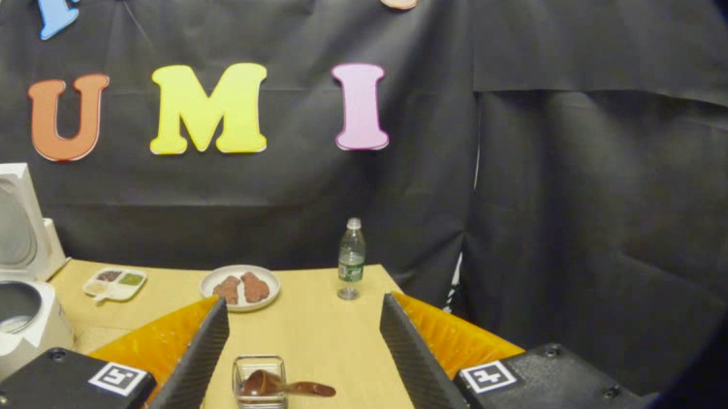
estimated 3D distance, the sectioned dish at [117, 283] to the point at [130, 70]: 0.73 m
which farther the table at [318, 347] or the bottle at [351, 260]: The bottle
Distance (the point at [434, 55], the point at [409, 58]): 0.13 m
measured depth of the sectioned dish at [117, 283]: 0.61 m
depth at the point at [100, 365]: 0.05 m
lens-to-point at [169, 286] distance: 0.68 m
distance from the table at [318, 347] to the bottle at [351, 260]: 0.24 m
